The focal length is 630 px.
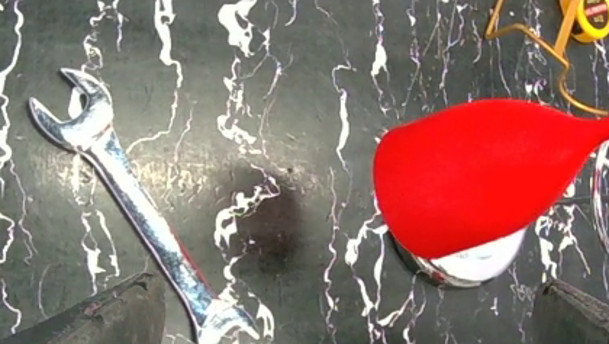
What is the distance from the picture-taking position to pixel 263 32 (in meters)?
0.486

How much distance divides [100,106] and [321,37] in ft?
0.593

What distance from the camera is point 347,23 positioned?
1.707ft

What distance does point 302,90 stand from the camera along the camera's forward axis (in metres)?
0.495

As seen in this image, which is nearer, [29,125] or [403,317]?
[29,125]

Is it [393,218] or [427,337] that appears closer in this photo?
[393,218]

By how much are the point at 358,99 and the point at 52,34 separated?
9.00 inches

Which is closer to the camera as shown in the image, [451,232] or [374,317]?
[451,232]

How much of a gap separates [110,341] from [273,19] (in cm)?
39.9

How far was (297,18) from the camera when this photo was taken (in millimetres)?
500

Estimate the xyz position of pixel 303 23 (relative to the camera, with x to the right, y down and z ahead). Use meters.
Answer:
(0.001, -0.115, 0.502)

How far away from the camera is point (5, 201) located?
39.5 cm

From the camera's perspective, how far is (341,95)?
510mm

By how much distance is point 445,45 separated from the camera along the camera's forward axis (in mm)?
566

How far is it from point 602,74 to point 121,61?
49.8 cm

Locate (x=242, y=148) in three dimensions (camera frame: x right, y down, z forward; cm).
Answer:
(-4.4, -1.6, 46.7)

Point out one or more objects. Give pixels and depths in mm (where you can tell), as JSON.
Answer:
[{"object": "red wine glass", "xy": [485, 170]}, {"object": "steel wrench", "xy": [141, 218], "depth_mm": 426}]

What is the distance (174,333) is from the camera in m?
0.429
